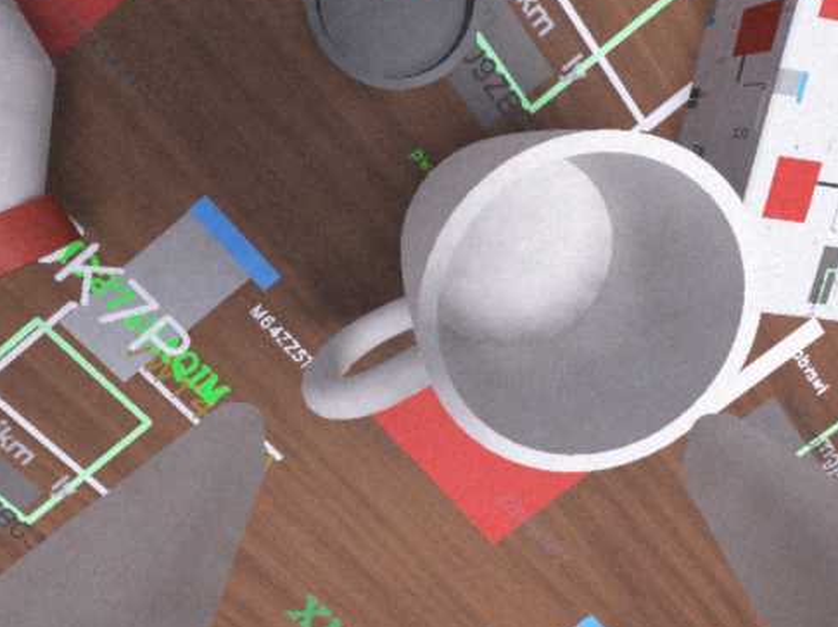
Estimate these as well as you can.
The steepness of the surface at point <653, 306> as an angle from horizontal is 88°.
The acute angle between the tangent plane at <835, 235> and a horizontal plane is 0°.
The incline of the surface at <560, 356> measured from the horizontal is 87°.
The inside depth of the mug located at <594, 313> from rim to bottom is 6 cm.
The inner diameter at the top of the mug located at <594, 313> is 7 cm.
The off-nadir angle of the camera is 19°.
